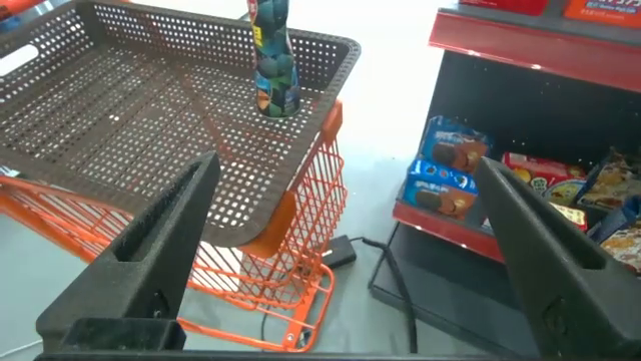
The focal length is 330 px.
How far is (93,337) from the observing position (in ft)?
0.20

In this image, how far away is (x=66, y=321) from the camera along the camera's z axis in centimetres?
6.4

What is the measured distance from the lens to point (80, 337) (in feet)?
0.20

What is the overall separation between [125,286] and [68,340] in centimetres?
1.4

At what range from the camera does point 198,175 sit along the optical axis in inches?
4.28

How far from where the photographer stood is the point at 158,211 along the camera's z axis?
9.4 cm

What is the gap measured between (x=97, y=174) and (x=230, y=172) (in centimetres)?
15.9

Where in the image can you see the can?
(274, 60)

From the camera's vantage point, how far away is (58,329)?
6.3 cm

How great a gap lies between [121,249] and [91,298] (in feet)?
0.05

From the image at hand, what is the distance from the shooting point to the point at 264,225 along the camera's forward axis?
0.27m

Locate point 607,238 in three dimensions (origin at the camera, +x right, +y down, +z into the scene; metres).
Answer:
(0.450, 0.082, 0.510)

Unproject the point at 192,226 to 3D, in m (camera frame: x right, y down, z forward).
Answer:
(-0.041, 0.013, 0.103)

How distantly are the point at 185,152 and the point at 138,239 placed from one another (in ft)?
1.11

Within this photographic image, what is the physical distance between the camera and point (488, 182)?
11.5 cm
